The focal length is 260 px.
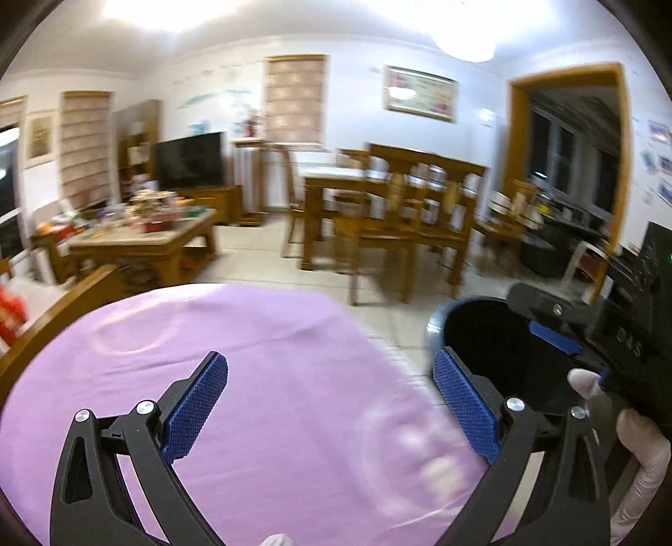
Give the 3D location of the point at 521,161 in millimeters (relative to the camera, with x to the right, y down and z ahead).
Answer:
(2838, -1785, 2767)

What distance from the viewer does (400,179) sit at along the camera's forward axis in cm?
138.0

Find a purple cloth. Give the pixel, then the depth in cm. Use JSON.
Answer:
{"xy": [252, 377], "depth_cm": 24.7}

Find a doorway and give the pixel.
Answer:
(564, 169)

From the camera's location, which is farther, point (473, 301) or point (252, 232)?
point (252, 232)

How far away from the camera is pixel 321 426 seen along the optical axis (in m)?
0.200

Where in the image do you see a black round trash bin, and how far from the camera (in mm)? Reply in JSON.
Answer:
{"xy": [483, 335], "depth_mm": 404}

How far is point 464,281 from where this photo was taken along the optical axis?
2.168 metres

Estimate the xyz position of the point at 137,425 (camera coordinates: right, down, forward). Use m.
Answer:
(-0.059, 0.044, 0.054)

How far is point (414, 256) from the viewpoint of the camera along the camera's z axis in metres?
1.719

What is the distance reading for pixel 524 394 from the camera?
1.211 feet

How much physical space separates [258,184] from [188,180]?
3.424 ft

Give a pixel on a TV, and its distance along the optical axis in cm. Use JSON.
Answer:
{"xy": [188, 161], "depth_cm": 288.3}

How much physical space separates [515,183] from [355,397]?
3165 mm

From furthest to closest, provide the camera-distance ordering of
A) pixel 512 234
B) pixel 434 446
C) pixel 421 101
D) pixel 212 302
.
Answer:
pixel 421 101
pixel 512 234
pixel 212 302
pixel 434 446

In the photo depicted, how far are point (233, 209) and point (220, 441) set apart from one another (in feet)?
10.935

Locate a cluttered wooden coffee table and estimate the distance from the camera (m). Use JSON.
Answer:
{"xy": [148, 238], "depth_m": 1.408}

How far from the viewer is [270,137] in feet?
10.262

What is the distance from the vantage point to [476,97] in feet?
8.635

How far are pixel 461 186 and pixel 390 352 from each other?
5.404 feet

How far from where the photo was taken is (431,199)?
1.623 meters

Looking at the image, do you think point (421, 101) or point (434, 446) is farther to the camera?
point (421, 101)
